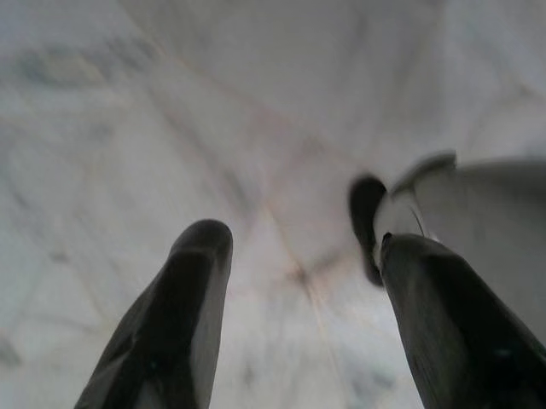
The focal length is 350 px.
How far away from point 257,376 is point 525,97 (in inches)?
26.62

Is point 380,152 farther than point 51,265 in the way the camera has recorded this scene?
No

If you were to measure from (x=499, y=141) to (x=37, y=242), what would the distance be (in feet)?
2.802

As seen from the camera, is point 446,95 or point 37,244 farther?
point 37,244

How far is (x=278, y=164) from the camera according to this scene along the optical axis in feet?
2.006

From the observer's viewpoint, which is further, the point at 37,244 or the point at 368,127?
the point at 37,244

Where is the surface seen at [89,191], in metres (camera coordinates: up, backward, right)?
(0.020, -0.641, -0.345)

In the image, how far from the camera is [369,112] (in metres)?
0.594

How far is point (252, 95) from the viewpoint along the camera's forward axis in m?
0.603

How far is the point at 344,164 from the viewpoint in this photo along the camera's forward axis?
60.3 cm

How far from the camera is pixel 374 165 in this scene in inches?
23.61

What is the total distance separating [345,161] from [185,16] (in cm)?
37.3

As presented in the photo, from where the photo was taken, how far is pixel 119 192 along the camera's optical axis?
637mm

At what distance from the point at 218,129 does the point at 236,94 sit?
68mm

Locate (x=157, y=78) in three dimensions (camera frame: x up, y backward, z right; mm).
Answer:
(218, -612, -208)

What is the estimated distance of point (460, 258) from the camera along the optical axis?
77mm

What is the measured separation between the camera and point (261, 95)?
23.70 inches

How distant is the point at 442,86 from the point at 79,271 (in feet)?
2.407

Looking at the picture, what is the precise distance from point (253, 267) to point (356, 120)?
0.315 metres

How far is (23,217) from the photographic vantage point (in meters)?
0.658

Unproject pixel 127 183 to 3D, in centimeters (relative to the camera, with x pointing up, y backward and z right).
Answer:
(3.4, -63.4, -27.0)
